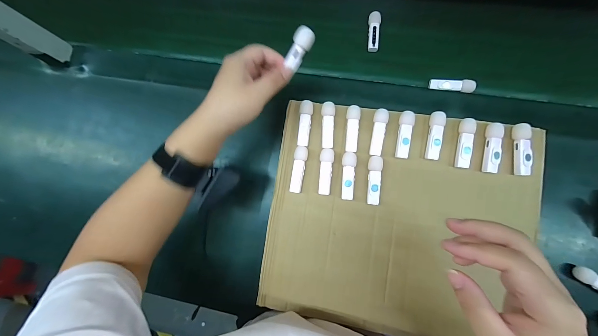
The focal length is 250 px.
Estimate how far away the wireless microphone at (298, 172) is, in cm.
36.1
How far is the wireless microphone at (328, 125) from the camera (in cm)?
36.0
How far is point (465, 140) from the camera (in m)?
0.326
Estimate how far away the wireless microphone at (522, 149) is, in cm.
32.4
